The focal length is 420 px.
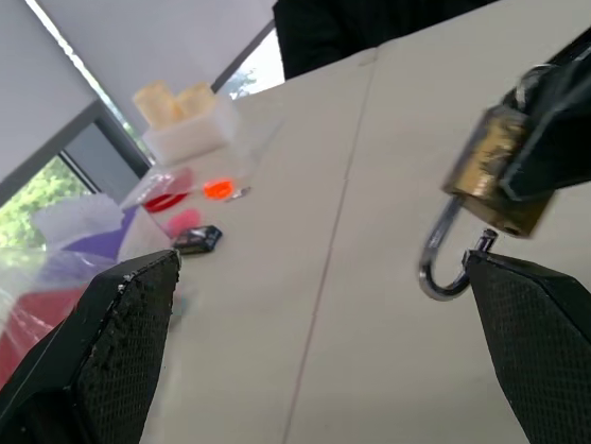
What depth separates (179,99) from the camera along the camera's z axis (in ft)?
1.96

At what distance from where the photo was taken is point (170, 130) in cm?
59.6

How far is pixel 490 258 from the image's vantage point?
0.300 ft

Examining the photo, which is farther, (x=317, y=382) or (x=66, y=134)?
(x=66, y=134)

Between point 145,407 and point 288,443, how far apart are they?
0.17 meters

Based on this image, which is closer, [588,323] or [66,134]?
[588,323]

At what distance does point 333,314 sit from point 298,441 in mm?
82

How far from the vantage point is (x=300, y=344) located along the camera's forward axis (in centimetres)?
26.9

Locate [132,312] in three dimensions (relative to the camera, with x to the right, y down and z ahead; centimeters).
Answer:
(-2.8, 1.6, 7.1)

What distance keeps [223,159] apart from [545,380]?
1.711 feet

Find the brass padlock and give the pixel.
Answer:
(496, 172)

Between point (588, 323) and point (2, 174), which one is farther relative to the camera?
point (2, 174)

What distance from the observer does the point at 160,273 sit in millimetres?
88

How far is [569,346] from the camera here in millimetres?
65

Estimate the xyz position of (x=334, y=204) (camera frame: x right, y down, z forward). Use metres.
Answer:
(0.034, -0.015, 0.373)

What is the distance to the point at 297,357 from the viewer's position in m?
0.26

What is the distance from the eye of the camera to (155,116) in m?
0.60

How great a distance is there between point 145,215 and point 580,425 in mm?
385
